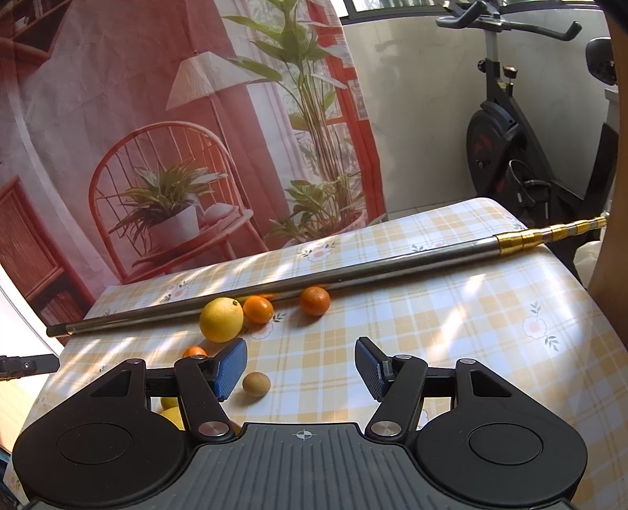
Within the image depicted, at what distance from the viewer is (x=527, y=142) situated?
2.169 feet

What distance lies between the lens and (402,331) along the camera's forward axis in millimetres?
299

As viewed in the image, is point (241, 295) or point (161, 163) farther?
point (161, 163)

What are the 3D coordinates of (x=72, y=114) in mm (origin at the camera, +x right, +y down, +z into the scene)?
(-551, -386, 464)

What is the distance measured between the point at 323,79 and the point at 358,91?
5.47 inches

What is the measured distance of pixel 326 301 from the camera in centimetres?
34.9

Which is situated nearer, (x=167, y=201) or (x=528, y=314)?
(x=528, y=314)

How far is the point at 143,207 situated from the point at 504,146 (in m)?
1.137

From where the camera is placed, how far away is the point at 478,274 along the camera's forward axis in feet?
1.049

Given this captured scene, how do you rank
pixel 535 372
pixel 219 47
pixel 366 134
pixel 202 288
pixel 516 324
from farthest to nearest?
pixel 366 134 > pixel 219 47 > pixel 202 288 > pixel 516 324 > pixel 535 372

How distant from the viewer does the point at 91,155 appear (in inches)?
21.17

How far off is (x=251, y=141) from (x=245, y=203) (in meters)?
0.179

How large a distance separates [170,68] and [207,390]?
2.534 feet

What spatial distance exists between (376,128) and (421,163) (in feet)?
0.901

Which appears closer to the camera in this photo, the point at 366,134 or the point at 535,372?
the point at 535,372

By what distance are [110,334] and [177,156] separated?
45.5 centimetres

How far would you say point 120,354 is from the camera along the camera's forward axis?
41.6 centimetres

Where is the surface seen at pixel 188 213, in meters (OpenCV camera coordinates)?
(-0.299, -0.162, 0.732)

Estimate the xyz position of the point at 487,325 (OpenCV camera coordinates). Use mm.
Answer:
(197, 54, 262)

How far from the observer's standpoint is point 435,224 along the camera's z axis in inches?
17.27

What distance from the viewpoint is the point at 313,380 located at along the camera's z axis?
287mm

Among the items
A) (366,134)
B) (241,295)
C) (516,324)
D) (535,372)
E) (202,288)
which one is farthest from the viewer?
(366,134)

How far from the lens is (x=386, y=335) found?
303mm
